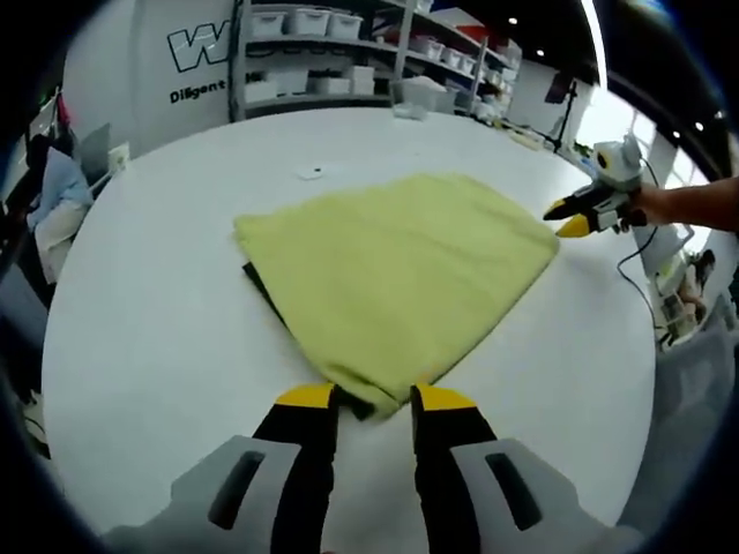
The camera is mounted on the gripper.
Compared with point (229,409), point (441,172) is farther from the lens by 0.284 m.
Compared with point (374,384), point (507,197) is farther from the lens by 0.213 m.
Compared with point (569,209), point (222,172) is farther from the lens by 0.056 m.
